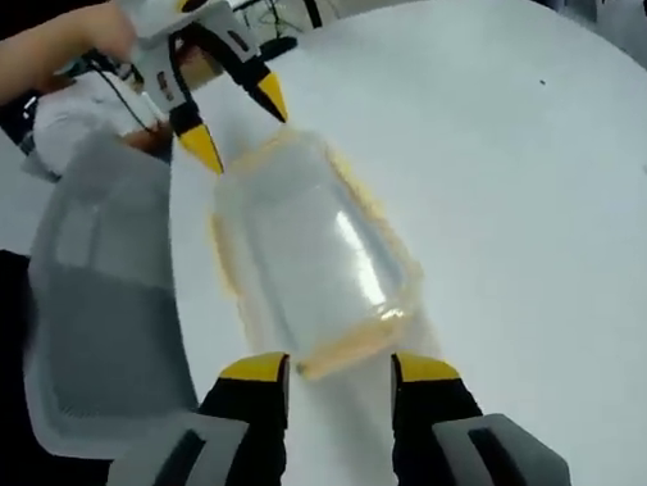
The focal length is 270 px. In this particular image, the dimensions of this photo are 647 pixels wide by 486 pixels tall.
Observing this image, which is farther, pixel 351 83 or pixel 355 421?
pixel 351 83

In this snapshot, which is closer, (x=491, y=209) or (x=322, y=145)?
(x=491, y=209)

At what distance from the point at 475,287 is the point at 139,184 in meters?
0.450

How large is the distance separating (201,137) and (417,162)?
0.207m

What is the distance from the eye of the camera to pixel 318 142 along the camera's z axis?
1.023ft

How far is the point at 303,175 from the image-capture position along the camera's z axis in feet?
0.970

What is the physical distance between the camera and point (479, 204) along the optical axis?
21.9cm

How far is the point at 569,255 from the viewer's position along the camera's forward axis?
16.9cm

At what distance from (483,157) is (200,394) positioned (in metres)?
0.378

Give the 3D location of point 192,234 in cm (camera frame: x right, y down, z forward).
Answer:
(-16.3, -0.9, 31.0)

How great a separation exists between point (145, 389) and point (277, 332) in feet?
0.522

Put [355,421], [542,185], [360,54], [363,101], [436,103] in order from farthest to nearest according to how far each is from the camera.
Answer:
[360,54] > [363,101] > [436,103] > [542,185] > [355,421]

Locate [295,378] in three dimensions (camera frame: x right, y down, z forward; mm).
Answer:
(-24, 113, 205)

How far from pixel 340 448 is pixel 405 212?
213mm

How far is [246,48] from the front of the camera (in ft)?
0.601

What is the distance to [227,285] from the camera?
0.865ft

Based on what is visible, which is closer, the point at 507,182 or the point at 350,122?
the point at 507,182

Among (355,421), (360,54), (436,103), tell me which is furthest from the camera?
(360,54)

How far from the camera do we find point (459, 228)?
217mm

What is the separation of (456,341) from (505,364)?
47 millimetres

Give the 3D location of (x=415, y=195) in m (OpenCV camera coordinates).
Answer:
(0.087, -0.044, 0.244)

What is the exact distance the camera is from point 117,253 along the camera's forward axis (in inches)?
10.39

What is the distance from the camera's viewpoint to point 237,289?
0.846 ft
